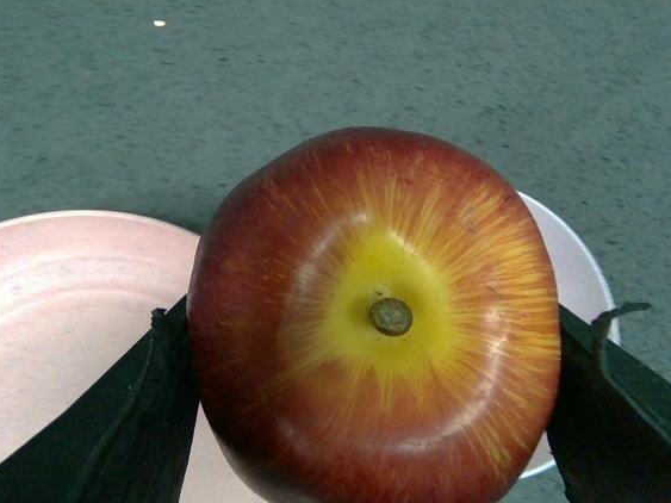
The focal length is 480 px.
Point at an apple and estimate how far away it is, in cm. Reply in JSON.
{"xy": [372, 311], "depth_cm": 7.6}
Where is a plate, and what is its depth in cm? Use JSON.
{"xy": [47, 295], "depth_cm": 21.1}
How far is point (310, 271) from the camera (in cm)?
7.7
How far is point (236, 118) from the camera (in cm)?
26.3
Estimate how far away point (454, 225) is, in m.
0.08
